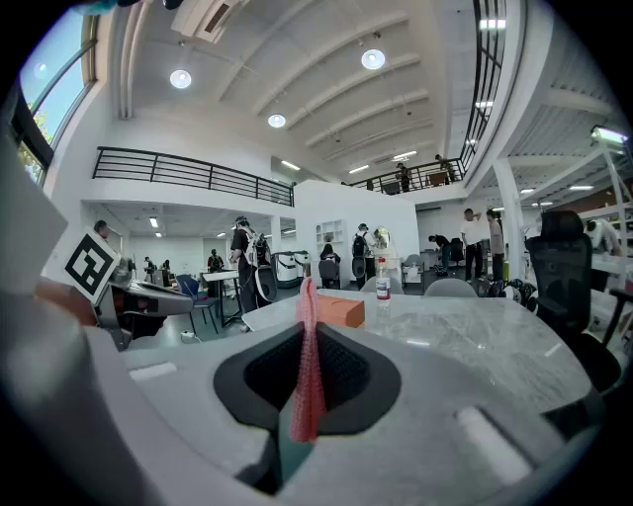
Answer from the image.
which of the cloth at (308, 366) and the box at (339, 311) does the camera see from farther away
Farther: the box
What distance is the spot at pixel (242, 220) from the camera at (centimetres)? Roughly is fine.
191 centimetres from the camera.
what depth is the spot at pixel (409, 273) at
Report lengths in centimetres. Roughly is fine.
Around 283 centimetres.
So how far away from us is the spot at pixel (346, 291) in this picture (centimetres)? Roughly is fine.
Somewhere near 96 centimetres.
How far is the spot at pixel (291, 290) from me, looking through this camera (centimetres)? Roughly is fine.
That's 395 centimetres.
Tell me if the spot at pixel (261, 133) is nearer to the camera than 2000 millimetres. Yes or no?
no
